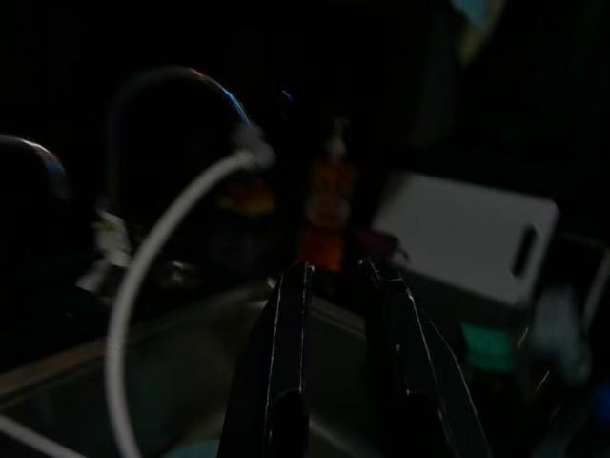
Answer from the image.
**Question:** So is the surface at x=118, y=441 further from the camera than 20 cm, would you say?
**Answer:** yep

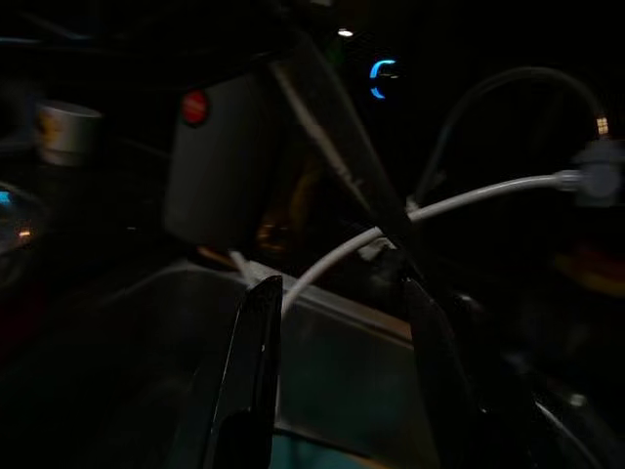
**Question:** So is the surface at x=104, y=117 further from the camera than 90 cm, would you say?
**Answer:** nope

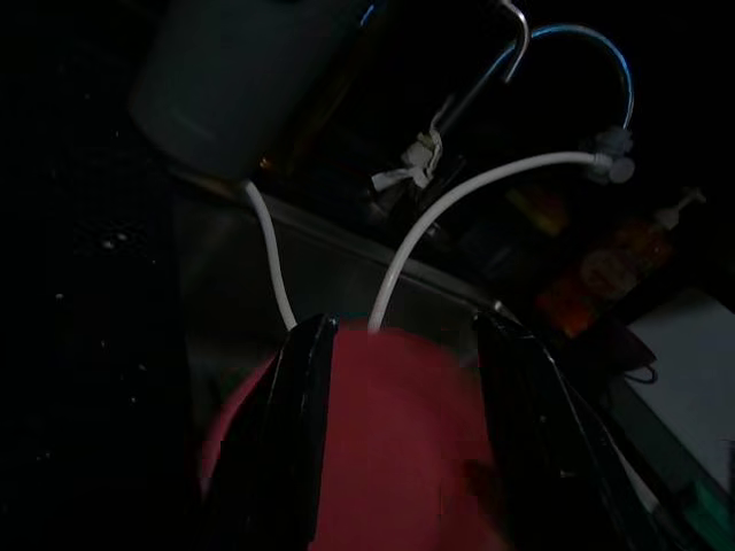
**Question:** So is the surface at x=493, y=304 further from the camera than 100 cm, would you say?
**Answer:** nope

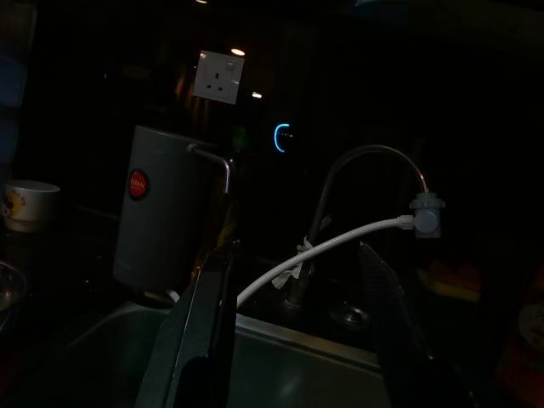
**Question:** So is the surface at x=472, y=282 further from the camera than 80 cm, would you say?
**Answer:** nope

